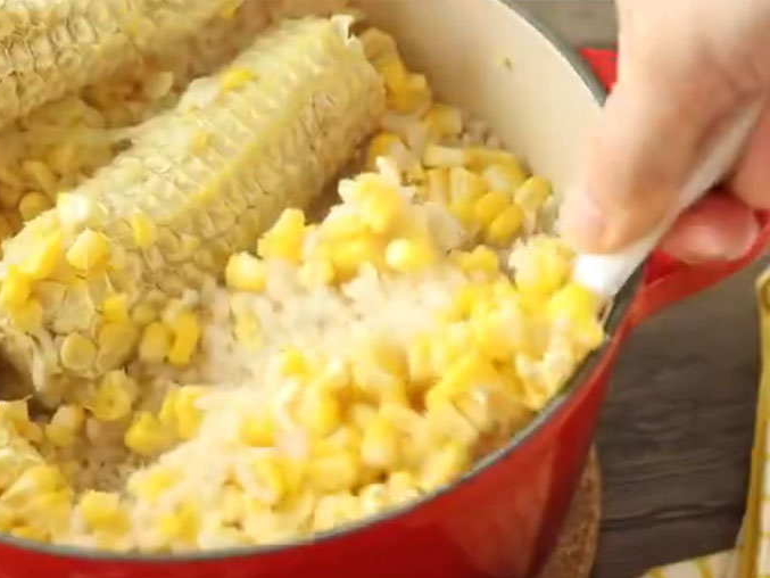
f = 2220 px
Is the camera more than 800mm away from the bare corn cob located at column 175, row 213? -> nope
Is the camera more than 1000mm away from the utensil handle located at column 690, row 192? -> nope
Is the camera more than 1000mm away from pixel column 474, row 413? -> nope
Is the camera more than 480mm away from pixel column 69, row 456? -> yep
Is the camera more than 1000mm away from pixel column 362, row 82? -> nope
Is the camera more than 430mm away from pixel column 162, row 453? -> yep
Any idea how far the utensil handle located at column 690, row 192 is from pixel column 69, row 456? -> The utensil handle located at column 690, row 192 and pixel column 69, row 456 sit about 188mm from each other.
